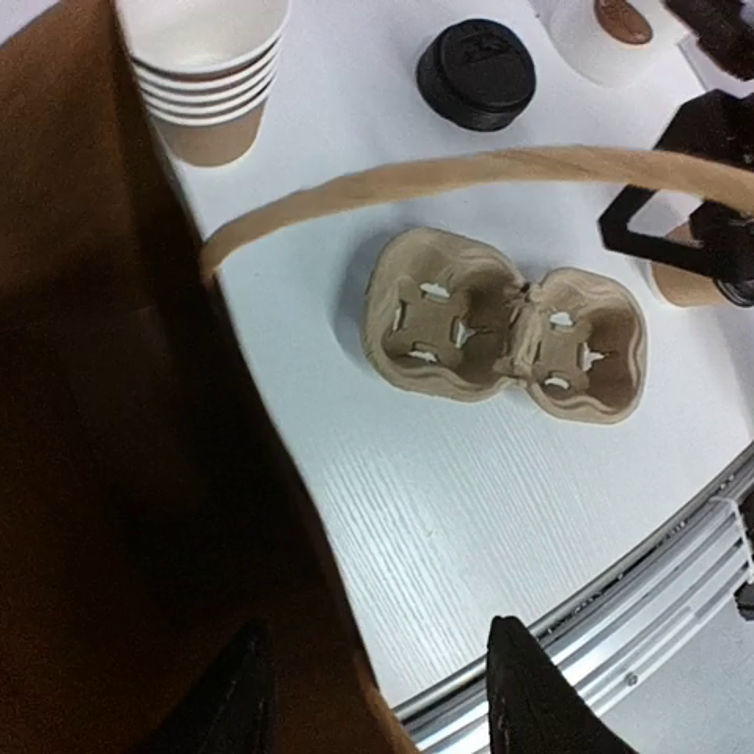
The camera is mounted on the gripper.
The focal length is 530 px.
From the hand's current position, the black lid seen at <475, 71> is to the right.
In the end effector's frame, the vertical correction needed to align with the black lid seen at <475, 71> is 0.137 meters up.
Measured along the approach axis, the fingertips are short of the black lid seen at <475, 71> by 0.356 meters.
